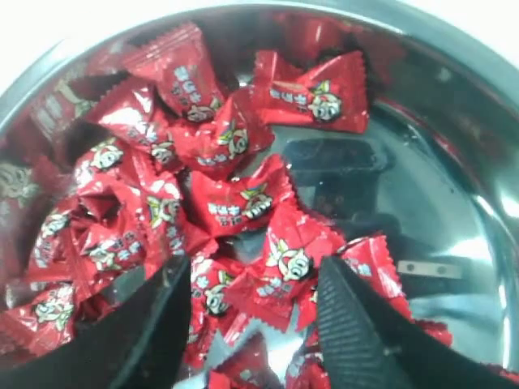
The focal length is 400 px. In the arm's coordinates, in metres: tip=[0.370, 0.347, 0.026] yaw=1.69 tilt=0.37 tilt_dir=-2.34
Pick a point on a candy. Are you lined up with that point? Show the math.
Candy: pixel (288, 262)
Spot straight below the gripper: (269, 264)
Offset right in the image ~ 0.006 m
Offset up in the image ~ 0.000 m
Image right, in the arm's axes = (cos(yaw), sin(yaw)) = (cos(1.69), sin(1.69)) = (-0.119, 0.993)
Image up, in the arm's axes = (-sin(yaw), cos(yaw)) = (-0.993, -0.119)
Move = offset right * image right + offset up * image up = 0.006 * (-0.119, 0.993) + 0.000 * (-0.993, -0.119) = (-0.001, 0.006) m
Goal = tip + move = (0.370, 0.347) + (-0.001, 0.006) = (0.369, 0.353) m
Length of the move = sqrt((-0.001)**2 + 0.006**2) = 0.006 m
Lined up (within 0.02 m)? 0.006 < 0.02, so yes
